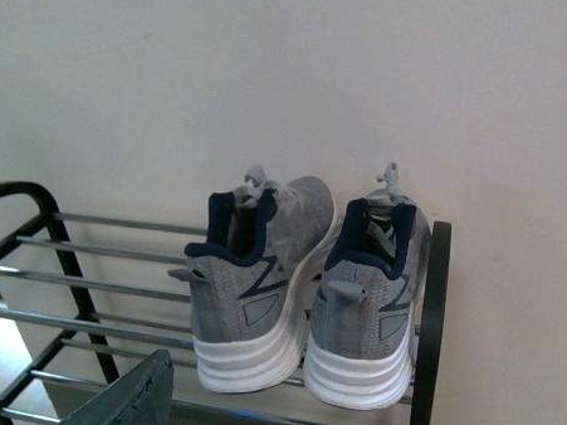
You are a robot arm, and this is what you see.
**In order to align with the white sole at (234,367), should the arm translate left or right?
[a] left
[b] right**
[a] left

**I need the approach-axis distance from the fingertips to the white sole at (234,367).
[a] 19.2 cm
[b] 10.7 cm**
[a] 19.2 cm

